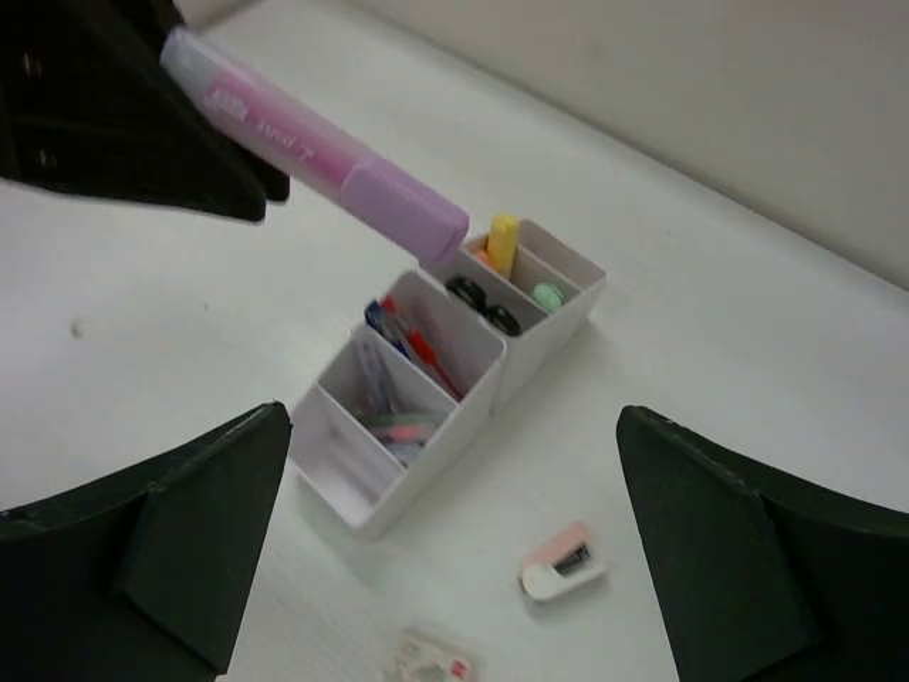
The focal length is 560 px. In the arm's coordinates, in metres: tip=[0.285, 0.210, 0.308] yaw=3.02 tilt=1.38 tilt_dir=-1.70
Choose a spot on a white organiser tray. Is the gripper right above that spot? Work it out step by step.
White organiser tray: pixel (345, 465)
Spot straight below the gripper: (429, 575)
Error right in the picture ~ -0.070 m
Error up in the picture ~ 0.083 m
Picture right, in the arm's axes = (cos(yaw), sin(yaw)) = (cos(3.02), sin(3.02)) = (-0.993, 0.121)
Picture up, in the arm's axes = (-sin(yaw), cos(yaw)) = (-0.121, -0.993)
Move = error right * picture right + error up * picture up = -0.070 * (-0.993, 0.121) + 0.083 * (-0.121, -0.993) = (0.059, -0.091) m
New position = tip + move = (0.285, 0.210) + (0.059, -0.091) = (0.344, 0.119) m
Length of the move = sqrt(0.059**2 + (-0.091)**2) = 0.108 m
Lined up (within 0.02 m)? 0.108 >= 0.02, so no
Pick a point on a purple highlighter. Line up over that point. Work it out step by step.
Purple highlighter: pixel (253, 112)
Spot straight below the gripper: (429, 575)
Error right in the picture ~ -0.065 m
Error up in the picture ~ 0.099 m
Picture right, in the arm's axes = (cos(yaw), sin(yaw)) = (cos(3.02), sin(3.02)) = (-0.993, 0.121)
Picture up, in the arm's axes = (-sin(yaw), cos(yaw)) = (-0.121, -0.993)
Move = error right * picture right + error up * picture up = -0.065 * (-0.993, 0.121) + 0.099 * (-0.121, -0.993) = (0.053, -0.106) m
New position = tip + move = (0.285, 0.210) + (0.053, -0.106) = (0.338, 0.104) m
Length of the move = sqrt(0.053**2 + (-0.106)**2) = 0.119 m
Lined up before moving (within 0.02 m)? 0.119 >= 0.02, so no
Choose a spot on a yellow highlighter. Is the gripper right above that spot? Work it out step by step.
Yellow highlighter: pixel (503, 233)
Spot straight below the gripper: (429, 575)
Error right in the picture ~ 0.051 m
Error up in the picture ~ 0.239 m
Picture right, in the arm's axes = (cos(yaw), sin(yaw)) = (cos(3.02), sin(3.02)) = (-0.993, 0.121)
Picture up, in the arm's axes = (-sin(yaw), cos(yaw)) = (-0.121, -0.993)
Move = error right * picture right + error up * picture up = 0.051 * (-0.993, 0.121) + 0.239 * (-0.121, -0.993) = (-0.080, -0.231) m
New position = tip + move = (0.285, 0.210) + (-0.080, -0.231) = (0.205, -0.021) m
Length of the move = sqrt((-0.080)**2 + (-0.231)**2) = 0.244 m
Lined up (within 0.02 m)? 0.244 >= 0.02, so no
